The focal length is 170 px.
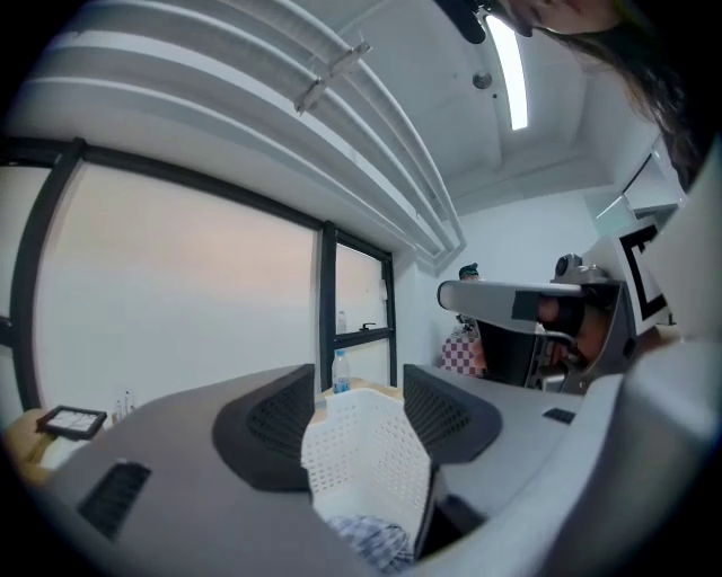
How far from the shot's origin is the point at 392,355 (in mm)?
1738

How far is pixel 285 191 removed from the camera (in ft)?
2.860

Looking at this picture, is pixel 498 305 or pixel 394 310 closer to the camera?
pixel 498 305

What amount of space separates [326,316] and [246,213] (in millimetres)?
811

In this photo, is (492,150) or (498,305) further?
(492,150)

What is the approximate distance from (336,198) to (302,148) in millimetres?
365

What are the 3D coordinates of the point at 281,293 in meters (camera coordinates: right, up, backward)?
(-0.477, -0.047, -0.972)

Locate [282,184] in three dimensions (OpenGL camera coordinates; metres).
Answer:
(-0.431, 0.564, -0.811)

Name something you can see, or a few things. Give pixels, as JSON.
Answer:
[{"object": "checked cloth", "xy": [372, 543]}, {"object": "basket wall", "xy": [367, 455]}]

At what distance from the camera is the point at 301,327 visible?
3.440ft

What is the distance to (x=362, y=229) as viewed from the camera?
1.402 metres

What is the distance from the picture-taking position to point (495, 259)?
2004mm

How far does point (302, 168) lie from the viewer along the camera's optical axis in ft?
2.579

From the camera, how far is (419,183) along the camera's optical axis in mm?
2245

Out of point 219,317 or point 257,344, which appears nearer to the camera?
point 219,317

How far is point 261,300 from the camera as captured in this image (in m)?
0.870

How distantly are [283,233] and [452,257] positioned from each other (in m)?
2.367

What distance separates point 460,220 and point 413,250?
135.1 cm
